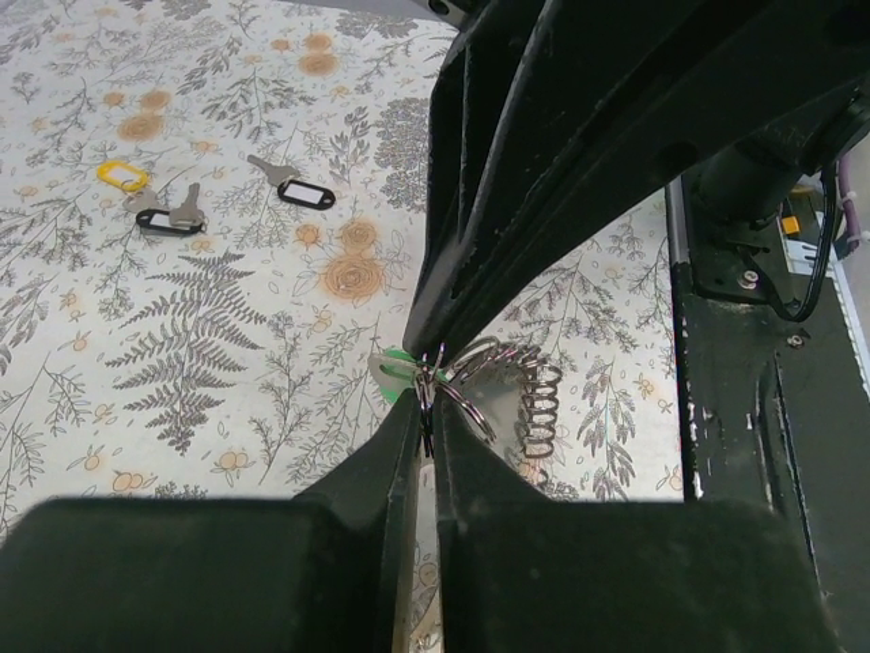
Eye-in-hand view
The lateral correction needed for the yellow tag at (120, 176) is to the left.
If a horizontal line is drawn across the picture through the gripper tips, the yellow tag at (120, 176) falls above it.
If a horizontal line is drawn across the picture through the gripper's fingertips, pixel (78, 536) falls below it.
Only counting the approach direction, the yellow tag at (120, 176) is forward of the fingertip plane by 29.5 cm.
